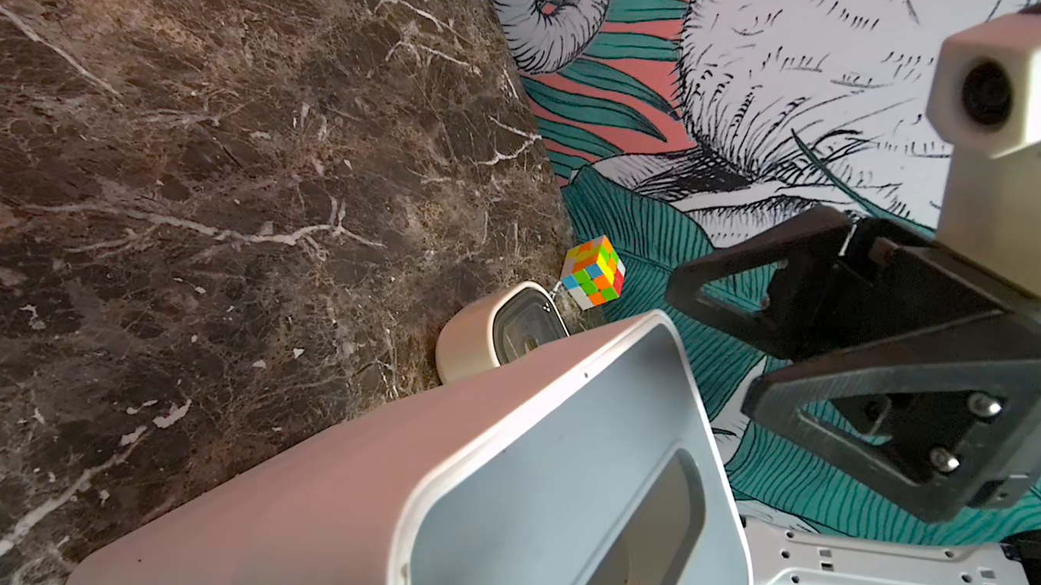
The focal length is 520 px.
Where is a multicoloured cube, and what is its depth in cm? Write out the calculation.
Position in the image: (594, 268)
Edge pixels: (581, 244), (604, 303)
Span in the image = √((604 − 581)² + (303 − 244)²) = 63 px
Real span ≈ 7.5 cm
Depth = focal length × real span / span in the image = 520 × 7.5 / 63 = 61.9 cm
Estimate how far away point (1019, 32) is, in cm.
14.3
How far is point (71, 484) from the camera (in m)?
0.25
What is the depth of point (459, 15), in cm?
62.9
